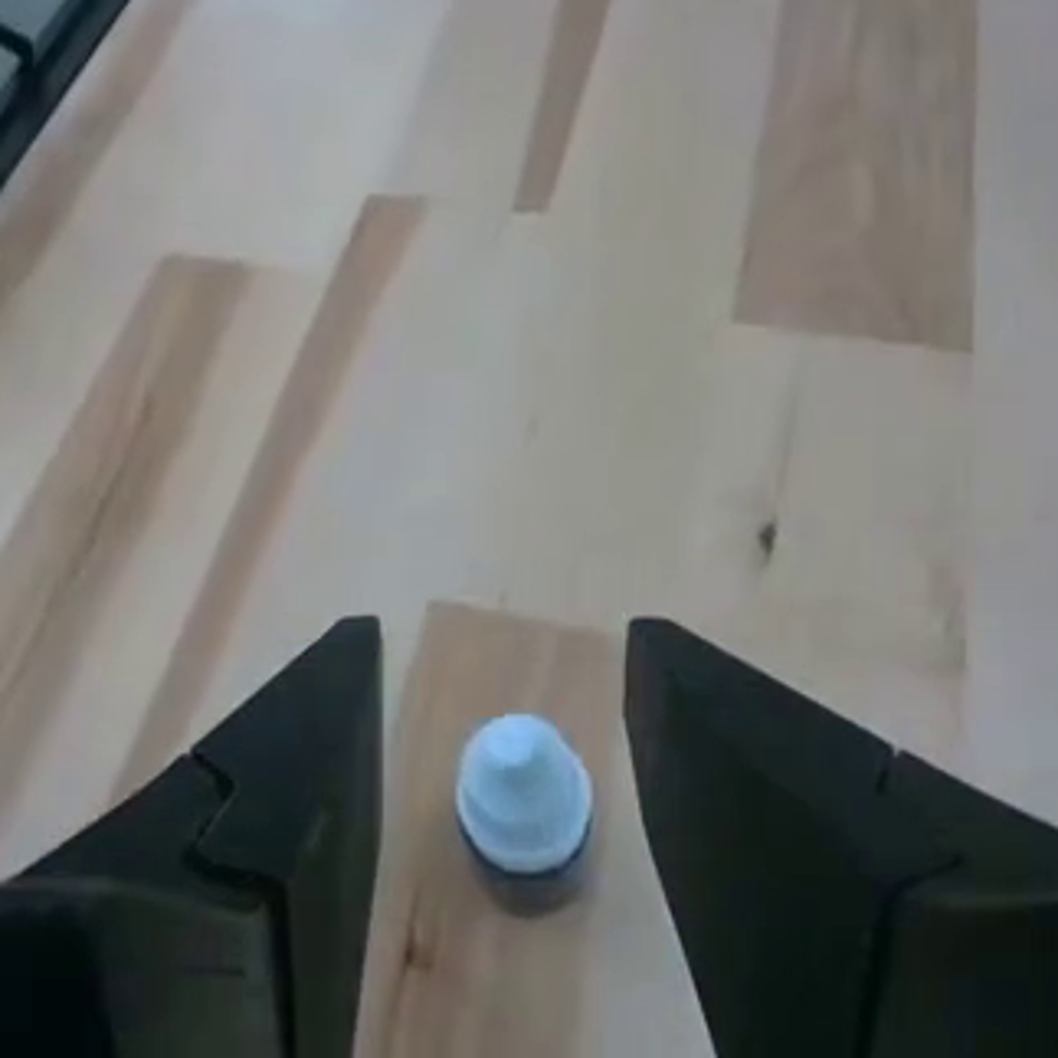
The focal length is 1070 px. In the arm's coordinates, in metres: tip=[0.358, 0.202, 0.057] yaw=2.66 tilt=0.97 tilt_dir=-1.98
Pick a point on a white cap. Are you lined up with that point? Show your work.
White cap: pixel (522, 804)
Spot straight below the gripper: (512, 753)
Error right in the image ≈ 0.001 m
Error up in the image ≈ -0.005 m
Image right, in the arm's axes = (cos(yaw), sin(yaw)) = (cos(2.66), sin(2.66)) = (-0.886, 0.463)
Image up, in the arm's axes = (-sin(yaw), cos(yaw)) = (-0.463, -0.886)
Move = error right × image right + error up × image up = 0.001 × (-0.886, 0.463) + (-0.005) × (-0.463, -0.886) = (0.001, 0.005) m
Target = tip + move = (0.358, 0.202) + (0.001, 0.005) = (0.359, 0.207) m
Length of the move = √(0.001² + 0.005²) = 0.005 m
Lined up (within 0.02 m)? 0.005 < 0.02, so yes
